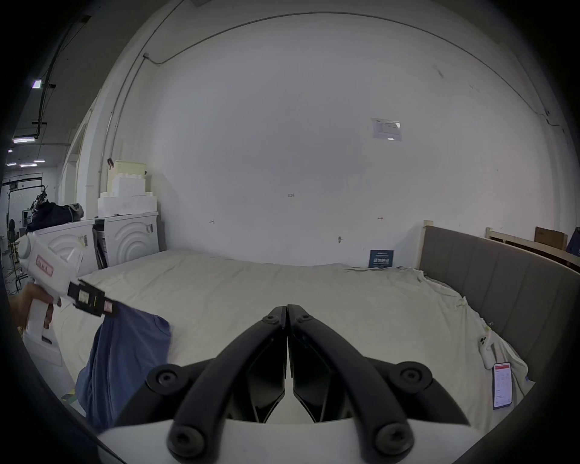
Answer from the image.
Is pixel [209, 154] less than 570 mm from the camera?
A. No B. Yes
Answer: A.
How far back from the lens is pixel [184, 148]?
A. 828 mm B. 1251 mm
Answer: B.
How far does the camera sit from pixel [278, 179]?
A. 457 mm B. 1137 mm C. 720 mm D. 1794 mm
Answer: B.
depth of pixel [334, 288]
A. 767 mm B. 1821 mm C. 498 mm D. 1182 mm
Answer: A.
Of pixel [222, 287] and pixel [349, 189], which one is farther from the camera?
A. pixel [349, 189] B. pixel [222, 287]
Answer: A.
